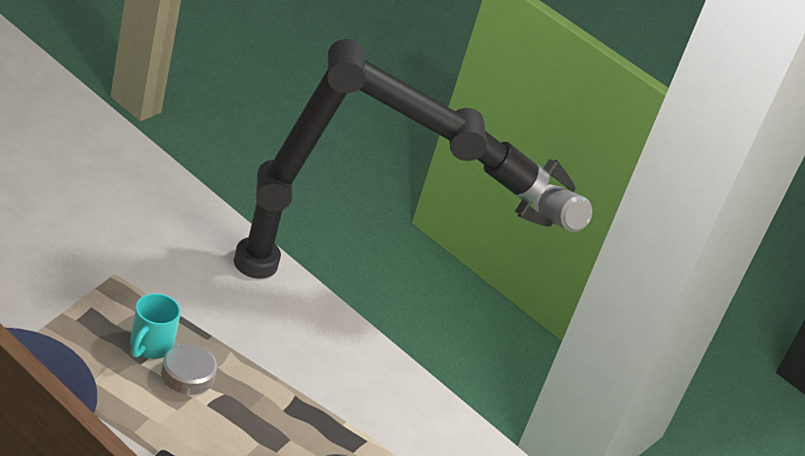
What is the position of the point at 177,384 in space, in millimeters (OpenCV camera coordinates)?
(-352, 244, 2499)

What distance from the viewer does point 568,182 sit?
8.882 ft

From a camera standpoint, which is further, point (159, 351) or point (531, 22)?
point (531, 22)

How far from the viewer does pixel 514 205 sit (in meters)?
4.099

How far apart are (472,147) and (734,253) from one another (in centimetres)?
108.5

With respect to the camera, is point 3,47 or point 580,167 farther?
point 580,167

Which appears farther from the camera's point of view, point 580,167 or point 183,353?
point 580,167

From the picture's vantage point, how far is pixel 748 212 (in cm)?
334.8

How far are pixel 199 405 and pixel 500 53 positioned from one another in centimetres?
169.6

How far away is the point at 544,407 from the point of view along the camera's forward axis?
12.224 ft

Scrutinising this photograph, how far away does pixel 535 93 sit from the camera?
3.914m

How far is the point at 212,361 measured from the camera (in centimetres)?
253.5

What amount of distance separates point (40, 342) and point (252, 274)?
0.406m

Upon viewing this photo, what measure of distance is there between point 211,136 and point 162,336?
198.9 cm

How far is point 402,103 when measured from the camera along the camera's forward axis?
2.534 m

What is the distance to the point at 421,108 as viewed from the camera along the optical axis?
8.343 feet

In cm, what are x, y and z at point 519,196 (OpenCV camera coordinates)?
(19.5, -5.3, 266.1)
